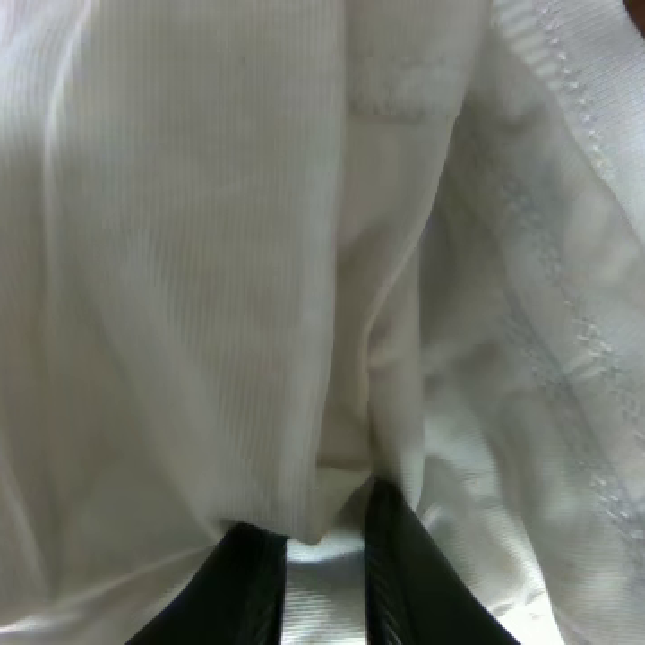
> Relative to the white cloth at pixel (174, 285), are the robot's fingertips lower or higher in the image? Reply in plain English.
The robot's fingertips are lower in the image.
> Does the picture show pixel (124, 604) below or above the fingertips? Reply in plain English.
Pixel (124, 604) appears below the fingertips in the picture.
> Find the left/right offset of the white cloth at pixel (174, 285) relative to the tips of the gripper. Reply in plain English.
The sideways correction needed to align the end effector with the white cloth at pixel (174, 285) is 20 millimetres to the left.
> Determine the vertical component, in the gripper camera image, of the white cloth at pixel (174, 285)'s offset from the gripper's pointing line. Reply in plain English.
Measured in the wrist cam image, the white cloth at pixel (174, 285)'s vertical distance from the end effector's aim line is 43 millimetres up.
